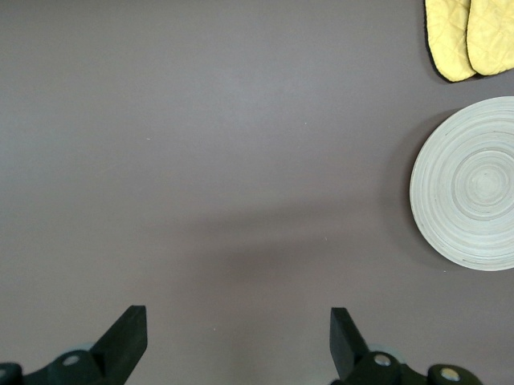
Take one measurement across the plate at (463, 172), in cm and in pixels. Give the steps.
Real span ~ 26.9 cm
Edge pixels: (461, 110), (461, 265)
Span in the image = 265 - 110 = 155 px
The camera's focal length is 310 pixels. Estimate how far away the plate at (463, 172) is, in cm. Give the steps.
Distance from the camera = focal length * real span / span in the image = 310 * 26.9 / 155 = 53.8 cm
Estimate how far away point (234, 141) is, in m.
0.545
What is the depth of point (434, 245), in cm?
54.7
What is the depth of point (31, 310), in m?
0.603
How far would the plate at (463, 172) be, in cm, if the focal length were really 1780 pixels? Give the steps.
Distance from the camera = focal length * real span / span in the image = 1780 * 26.9 / 155 = 308.9 cm
